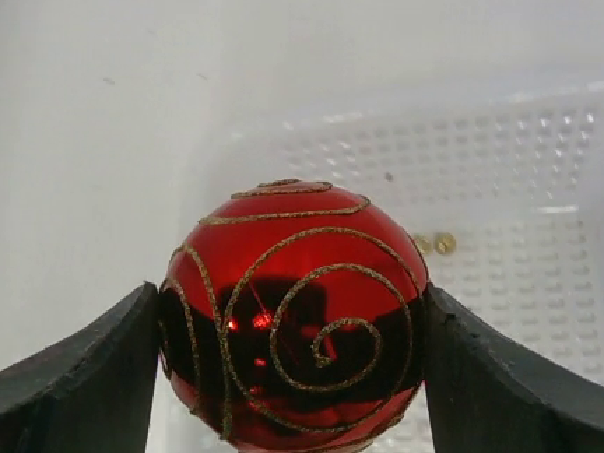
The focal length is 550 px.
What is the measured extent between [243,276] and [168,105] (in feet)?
1.151

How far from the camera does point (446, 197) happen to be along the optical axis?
0.347 metres

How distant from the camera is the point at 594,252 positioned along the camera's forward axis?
331 mm

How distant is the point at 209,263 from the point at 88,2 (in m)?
0.459

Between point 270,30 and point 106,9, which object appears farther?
point 106,9

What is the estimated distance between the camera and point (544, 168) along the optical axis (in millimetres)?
311

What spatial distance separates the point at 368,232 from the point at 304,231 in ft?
0.051

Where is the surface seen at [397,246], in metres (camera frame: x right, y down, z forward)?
(0.023, 0.005, 0.132)

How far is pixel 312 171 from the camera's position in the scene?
12.99 inches

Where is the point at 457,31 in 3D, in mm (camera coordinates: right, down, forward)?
(112, -140, 391)

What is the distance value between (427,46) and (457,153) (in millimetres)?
124

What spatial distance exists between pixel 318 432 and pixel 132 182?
0.349m

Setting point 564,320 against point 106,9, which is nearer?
point 564,320

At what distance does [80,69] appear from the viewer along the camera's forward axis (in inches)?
18.83

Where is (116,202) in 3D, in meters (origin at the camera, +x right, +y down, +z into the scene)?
(-0.146, -0.019, 0.433)

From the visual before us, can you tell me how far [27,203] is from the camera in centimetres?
45.7

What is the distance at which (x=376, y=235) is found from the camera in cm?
13.1

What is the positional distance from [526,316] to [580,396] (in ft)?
0.904

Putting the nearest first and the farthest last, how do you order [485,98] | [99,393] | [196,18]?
[99,393] → [485,98] → [196,18]

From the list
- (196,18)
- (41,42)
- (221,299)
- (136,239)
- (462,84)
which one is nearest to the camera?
(221,299)

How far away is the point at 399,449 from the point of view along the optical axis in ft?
0.337

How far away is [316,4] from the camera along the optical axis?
0.429m
